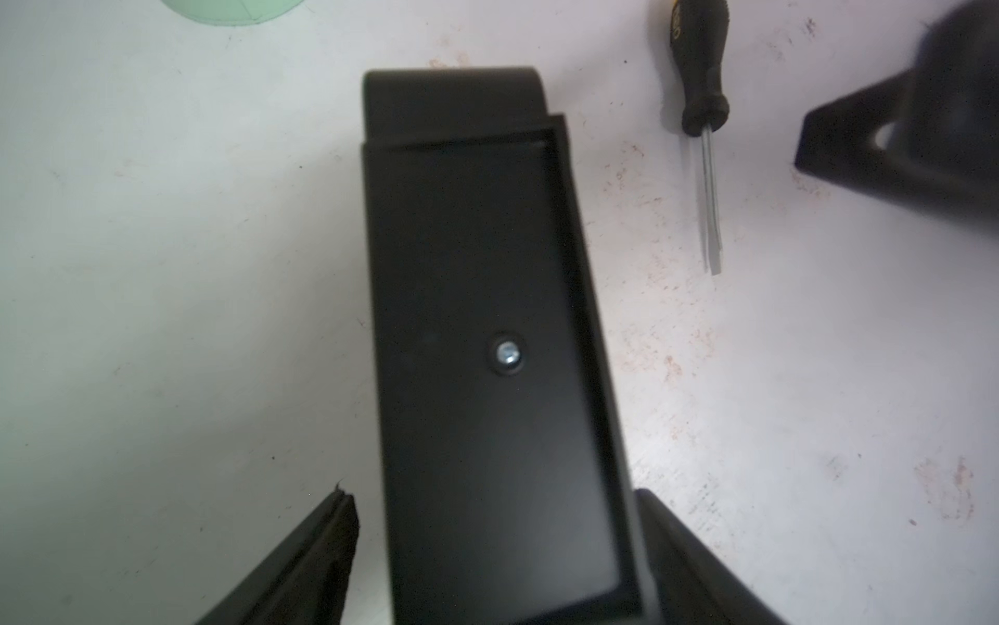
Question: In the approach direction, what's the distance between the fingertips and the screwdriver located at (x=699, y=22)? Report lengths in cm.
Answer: Approx. 16.6 centimeters.

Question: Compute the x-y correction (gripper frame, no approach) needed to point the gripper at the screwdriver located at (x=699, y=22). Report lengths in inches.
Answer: 4.3 inches to the right and 5.1 inches up.

